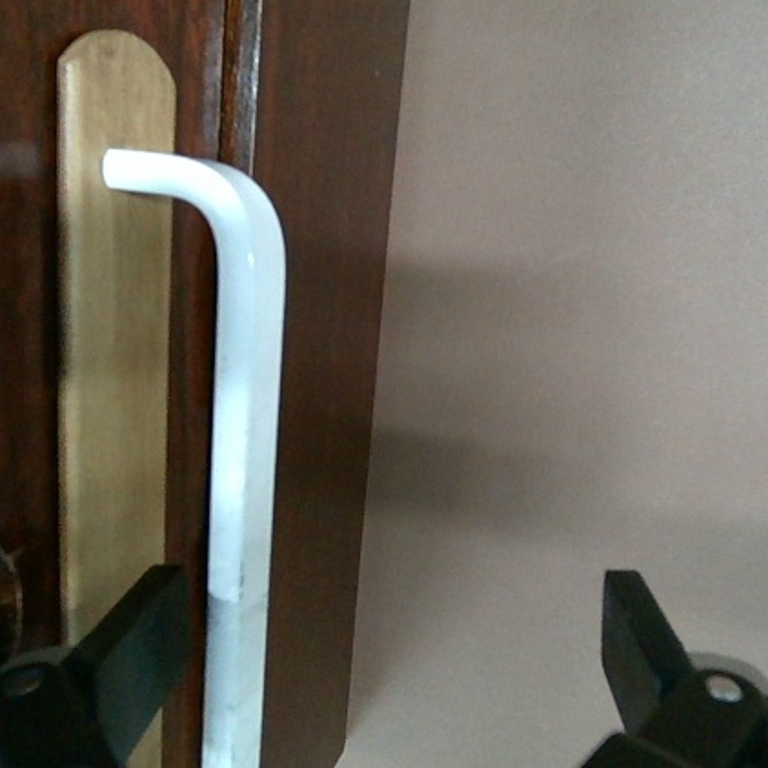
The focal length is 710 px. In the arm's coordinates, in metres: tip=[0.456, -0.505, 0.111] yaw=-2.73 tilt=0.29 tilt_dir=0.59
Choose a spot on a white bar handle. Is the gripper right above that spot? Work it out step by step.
White bar handle: at (237, 208)
Going straight down, the gripper lands at: (498, 454)
Gap right in the picture ≈ -0.013 m
Gap up in the picture ≈ 0.091 m
Picture right, in the arm's axes = (cos(yaw), sin(yaw)) = (cos(-2.73), sin(-2.73)) = (-0.916, -0.400)
Picture up, in the arm's axes = (-sin(yaw), cos(yaw)) = (0.400, -0.916)
Move = gap right · picture right + gap up · picture up = -0.013 · (-0.916, -0.400) + 0.091 · (0.400, -0.916) = (0.048, -0.078) m
Goal = tip + move = (0.456, -0.505) + (0.048, -0.078) = (0.504, -0.583) m
Length of the move = √(0.048² + (-0.078)²) = 0.092 m
Lined up (within 0.02 m)? 0.092 ≥ 0.02, so no
